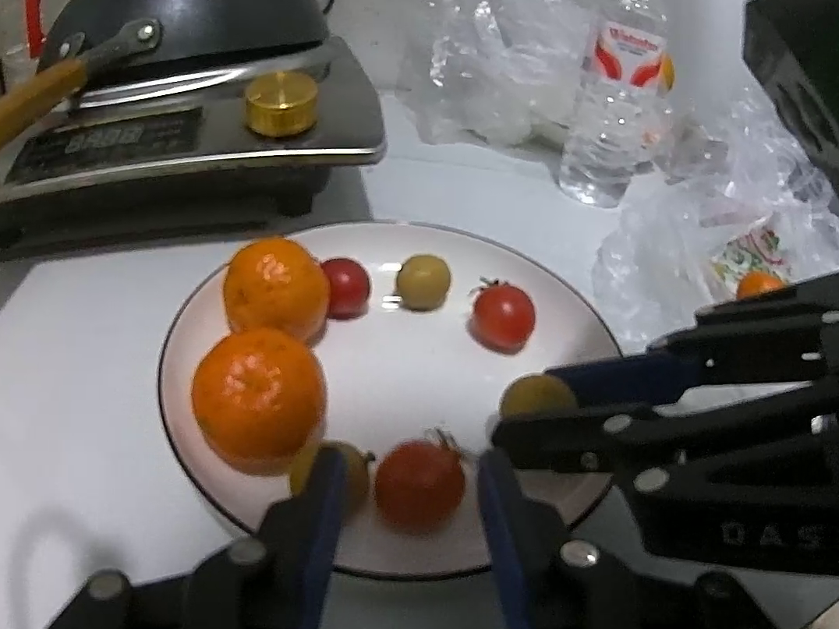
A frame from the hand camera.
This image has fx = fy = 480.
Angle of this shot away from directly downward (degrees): 52
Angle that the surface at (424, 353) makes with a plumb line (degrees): 89
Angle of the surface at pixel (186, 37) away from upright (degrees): 31
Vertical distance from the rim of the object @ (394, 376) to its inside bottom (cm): 2.5
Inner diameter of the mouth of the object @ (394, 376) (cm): 16.4
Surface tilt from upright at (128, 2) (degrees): 45
